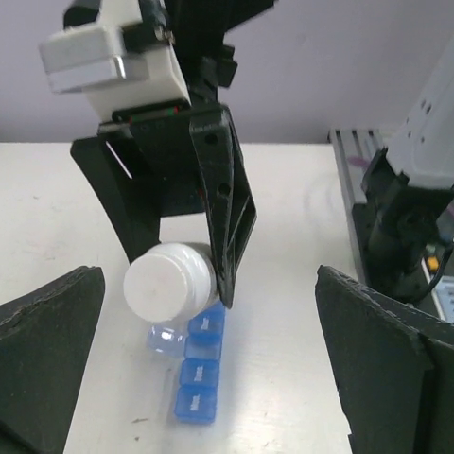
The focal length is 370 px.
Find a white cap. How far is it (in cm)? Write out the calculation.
Location: (169, 283)
Opposite edges: (124, 287), (213, 276)
Apparent size = sqrt((213 - 124)^2 + (287 - 276)^2) = 90 px
Actual size ≈ 5.4 cm
Depth = focal length * actual size / apparent size = 370 * 5.4 / 90 = 22.2 cm
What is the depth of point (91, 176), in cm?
23.5
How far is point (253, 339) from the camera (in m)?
0.41
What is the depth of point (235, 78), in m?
0.65
